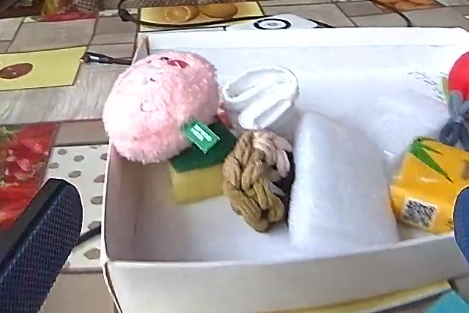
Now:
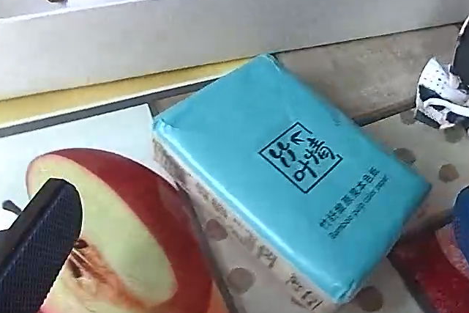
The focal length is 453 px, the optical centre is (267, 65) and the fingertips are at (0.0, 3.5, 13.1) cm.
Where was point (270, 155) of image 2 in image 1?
out of view
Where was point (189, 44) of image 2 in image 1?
[390, 279]
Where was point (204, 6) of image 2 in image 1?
[411, 253]
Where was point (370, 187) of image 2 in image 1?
out of view
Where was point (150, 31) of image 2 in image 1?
[366, 271]
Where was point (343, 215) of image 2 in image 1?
out of view
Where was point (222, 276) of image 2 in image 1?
out of view
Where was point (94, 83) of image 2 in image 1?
[308, 307]
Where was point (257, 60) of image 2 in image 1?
[447, 296]
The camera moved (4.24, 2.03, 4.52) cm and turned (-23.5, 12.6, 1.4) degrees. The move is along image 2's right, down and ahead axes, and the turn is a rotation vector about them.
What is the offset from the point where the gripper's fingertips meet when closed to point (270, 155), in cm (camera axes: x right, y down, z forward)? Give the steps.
Same point in image 1: out of view, so can't triangulate
Depth by eye ≈ 12.3 cm
Right of the camera = (x - centre x) * depth / focal length = (270 - 267) * 12.3 / 453 = 0.1 cm
Down from the camera = (y - centre y) * depth / focal length = (155 - 65) * 12.3 / 453 = 2.4 cm
Offset = (right, down, depth) - fingertips = (0.1, 2.4, 12.3) - (0.0, 3.5, 13.1) = (0.1, -1.1, -0.8) cm
Is that point where the fingertips would close? maybe
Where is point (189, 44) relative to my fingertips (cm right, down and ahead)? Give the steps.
Same point in image 1: (390, 279)
Lens distortion: too large to triangulate
Depth by eye ≈ 16.6 cm
Right of the camera = (x - centre x) * depth / focal length = (189 - 267) * 16.6 / 453 = -2.9 cm
Down from the camera = (y - centre y) * depth / focal length = (44 - 65) * 16.6 / 453 = -0.8 cm
Offset = (right, down, depth) - fingertips = (-2.9, -0.8, 16.6) - (0.0, 3.5, 13.1) = (-2.9, -4.3, 3.5) cm
Is that point where the fingertips would close? no
